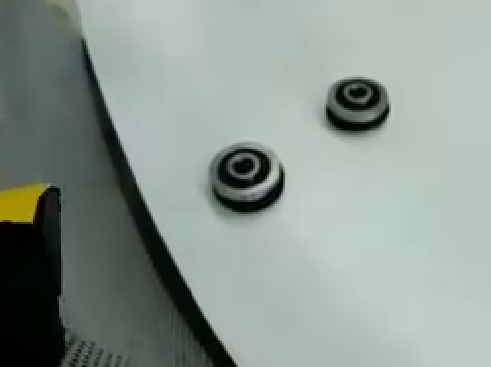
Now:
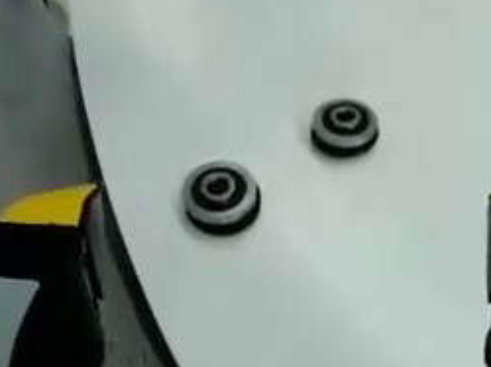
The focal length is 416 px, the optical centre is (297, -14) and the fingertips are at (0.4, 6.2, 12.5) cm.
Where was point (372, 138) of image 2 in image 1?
[383, 112]
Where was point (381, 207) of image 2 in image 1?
[397, 179]
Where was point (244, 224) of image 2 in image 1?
[269, 201]
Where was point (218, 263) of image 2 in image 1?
[248, 241]
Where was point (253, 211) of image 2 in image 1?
[277, 188]
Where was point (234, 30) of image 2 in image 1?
[241, 19]
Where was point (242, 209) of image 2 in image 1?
[267, 186]
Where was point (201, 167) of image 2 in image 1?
[226, 149]
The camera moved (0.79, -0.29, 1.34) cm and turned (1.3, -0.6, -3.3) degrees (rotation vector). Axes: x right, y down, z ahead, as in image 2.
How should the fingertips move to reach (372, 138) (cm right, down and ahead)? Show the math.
Same point in image 1: (383, 112)
Lens distortion: too large to triangulate
Depth by eye ≈ 24.5 cm
Right of the camera ≈ 4.7 cm
Down from the camera ≈ 9.5 cm
From the fingertips = (right, down, depth) − fingertips = (4.7, 9.5, 24.5) − (0.4, 6.2, 12.5) = (4.3, 3.3, 12.0) cm
Would the fingertips close on that exact spot? no
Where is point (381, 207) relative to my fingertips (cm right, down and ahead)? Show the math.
Same point in image 1: (397, 179)
Lens distortion: too large to triangulate
Depth by eye ≈ 21.5 cm
Right of the camera ≈ 4.9 cm
Down from the camera ≈ 12.9 cm
From the fingertips = (right, down, depth) − fingertips = (4.9, 12.9, 21.5) − (0.4, 6.2, 12.5) = (4.5, 6.7, 9.0) cm
Would the fingertips close on that exact spot? no
